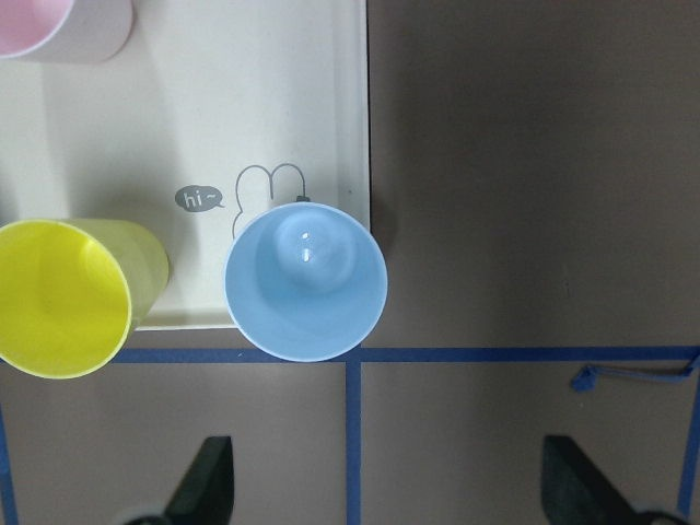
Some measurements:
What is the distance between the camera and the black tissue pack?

I can't spot any black tissue pack.

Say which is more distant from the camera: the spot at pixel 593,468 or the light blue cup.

I'd go with the light blue cup.

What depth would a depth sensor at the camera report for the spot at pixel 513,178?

About 298 mm from the camera.

